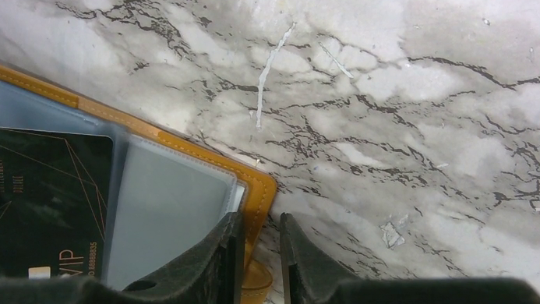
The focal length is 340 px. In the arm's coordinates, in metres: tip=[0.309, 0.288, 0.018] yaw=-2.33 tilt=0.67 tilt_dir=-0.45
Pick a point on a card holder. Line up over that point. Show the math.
Card holder: at (3, 93)
Spot straight below the gripper: (262, 218)
Offset right in the picture ≈ -0.125 m
Offset up in the picture ≈ 0.056 m
Picture right, in the arm's axes = (cos(yaw), sin(yaw)) = (cos(-2.33), sin(-2.33)) = (-0.688, -0.725)
Picture up, in the arm's axes = (-sin(yaw), cos(yaw)) = (0.725, -0.688)
Move = offset right · picture right + offset up · picture up = -0.125 · (-0.688, -0.725) + 0.056 · (0.725, -0.688) = (0.127, 0.052) m
New position = tip + move = (0.309, 0.288) + (0.127, 0.052) = (0.436, 0.340) m
Distance to move = √(0.127² + 0.052²) = 0.137 m
Lined up already (within 0.02 m)? 0.137 ≥ 0.02, so no
